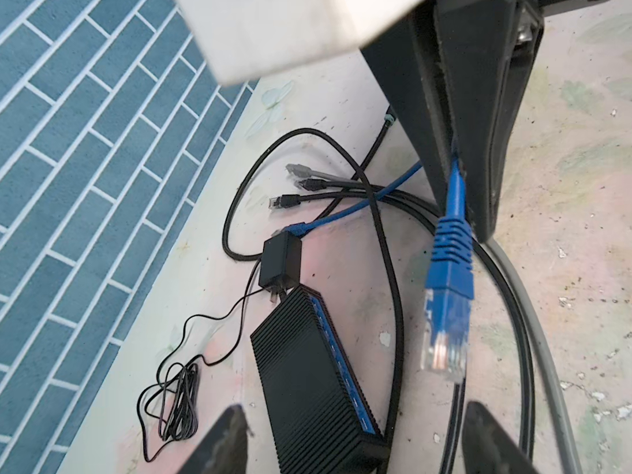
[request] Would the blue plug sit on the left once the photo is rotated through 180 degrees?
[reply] yes
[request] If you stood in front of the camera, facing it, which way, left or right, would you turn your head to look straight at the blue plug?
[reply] left
